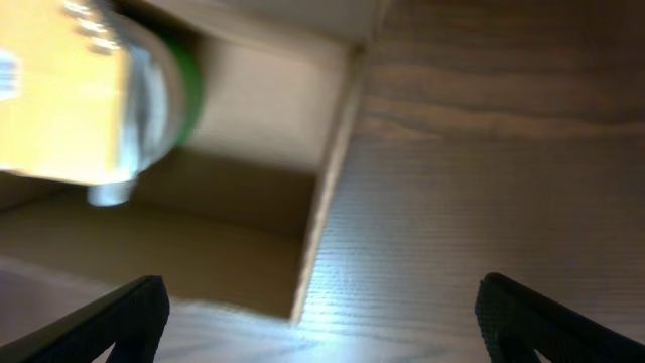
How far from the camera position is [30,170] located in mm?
150

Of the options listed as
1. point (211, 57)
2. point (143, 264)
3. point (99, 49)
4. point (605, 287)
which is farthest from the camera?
point (605, 287)

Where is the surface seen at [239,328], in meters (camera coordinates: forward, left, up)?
(0.280, 0.069, -0.128)

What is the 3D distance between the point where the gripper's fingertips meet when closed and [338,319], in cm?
20.0

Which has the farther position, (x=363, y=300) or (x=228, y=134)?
(x=363, y=300)

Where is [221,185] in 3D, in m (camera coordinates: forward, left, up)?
(0.249, 0.075, -0.004)

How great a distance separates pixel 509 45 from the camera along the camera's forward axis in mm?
221

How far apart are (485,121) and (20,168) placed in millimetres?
273

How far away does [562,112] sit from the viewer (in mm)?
231

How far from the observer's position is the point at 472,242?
25.7 centimetres

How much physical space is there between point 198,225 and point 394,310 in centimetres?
17.3

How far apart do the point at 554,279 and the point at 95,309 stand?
12.29 inches

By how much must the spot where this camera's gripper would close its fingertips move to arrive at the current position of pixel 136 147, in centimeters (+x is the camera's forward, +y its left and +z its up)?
(5.5, 8.4, 5.0)

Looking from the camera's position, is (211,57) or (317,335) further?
(317,335)

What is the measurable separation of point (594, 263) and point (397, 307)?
0.160 meters

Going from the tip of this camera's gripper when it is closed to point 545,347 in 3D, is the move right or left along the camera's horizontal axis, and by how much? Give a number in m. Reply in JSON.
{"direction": "right", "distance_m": 0.047}

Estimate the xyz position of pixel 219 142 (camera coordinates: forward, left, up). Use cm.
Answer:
(24.0, 7.4, 2.7)

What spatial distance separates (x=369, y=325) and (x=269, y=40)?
0.233 metres

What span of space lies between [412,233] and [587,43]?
0.578 ft

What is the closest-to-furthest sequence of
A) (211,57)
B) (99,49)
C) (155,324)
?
(155,324) → (99,49) → (211,57)

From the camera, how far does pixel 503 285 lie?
3.25 inches

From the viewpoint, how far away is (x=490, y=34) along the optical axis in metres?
0.220

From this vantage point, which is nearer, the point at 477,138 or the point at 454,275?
the point at 477,138

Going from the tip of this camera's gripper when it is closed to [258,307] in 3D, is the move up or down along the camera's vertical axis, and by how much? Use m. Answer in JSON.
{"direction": "down", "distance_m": 0.030}

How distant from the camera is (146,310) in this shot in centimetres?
8.7

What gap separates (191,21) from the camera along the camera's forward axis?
15.5 cm

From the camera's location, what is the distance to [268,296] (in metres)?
0.174
